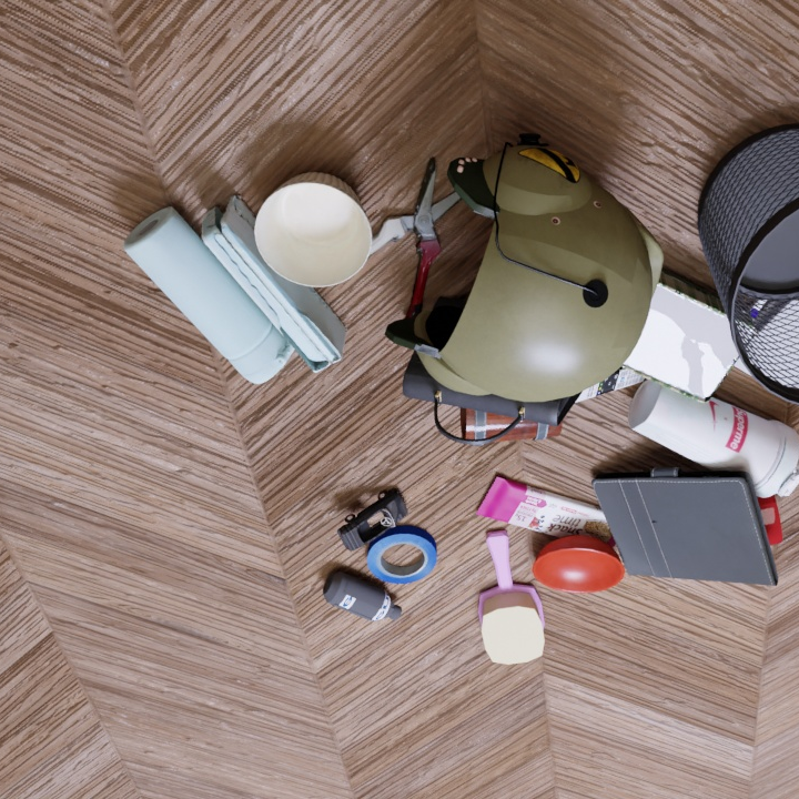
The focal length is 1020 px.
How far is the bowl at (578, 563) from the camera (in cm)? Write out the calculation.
Edge pixels: (532, 565), (625, 570)
Real size ≈ 12.3 cm
Size in the image = √((625 - 532)² + (570 - 565)²) = 93 px
Distance = focal length × real size / size in the image = 1020 × 12.3 / 93 = 134.9 cm
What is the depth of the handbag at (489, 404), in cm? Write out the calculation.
Edge pixels: (430, 309), (559, 426)
Real size ≈ 18.0 cm
Size in the image = √((559 - 430)² + (426 - 309)²) = 174 px
Distance = focal length × real size / size in the image = 1020 × 18.0 / 174 = 105.5 cm
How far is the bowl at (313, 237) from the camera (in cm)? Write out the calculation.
Edge pixels: (254, 231), (372, 231)
Real size ≈ 12.0 cm
Size in the image = 372 - 254 = 118 px
Distance = focal length × real size / size in the image = 1020 × 12.0 / 118 = 103.7 cm
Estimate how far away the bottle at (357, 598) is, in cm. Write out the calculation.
Edge pixels: (324, 582), (401, 612)
Real size ≈ 11.1 cm
Size in the image = √((401 - 324)² + (612 - 582)²) = 83 px
Distance = focal length × real size / size in the image = 1020 × 11.1 / 83 = 136.4 cm
